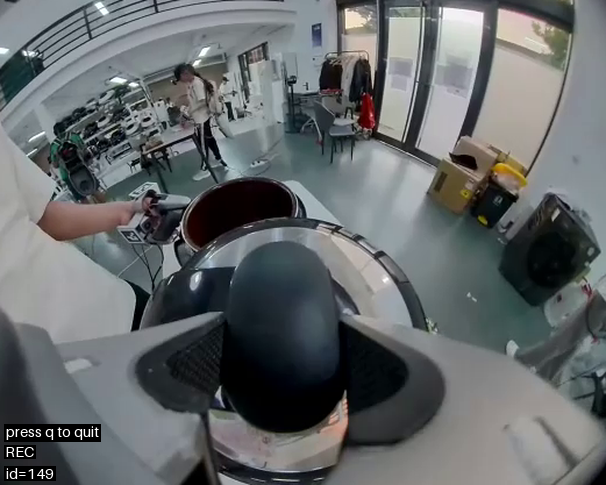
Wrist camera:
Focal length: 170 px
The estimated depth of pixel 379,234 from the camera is 5.4 feet.
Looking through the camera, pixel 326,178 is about 7.2 feet away.
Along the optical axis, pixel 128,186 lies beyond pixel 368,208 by 1.8 feet.
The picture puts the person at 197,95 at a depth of 5.0 feet.
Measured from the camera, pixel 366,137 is 10.0 feet away.
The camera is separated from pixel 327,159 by 8.3 feet.
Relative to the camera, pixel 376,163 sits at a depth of 8.1 feet.
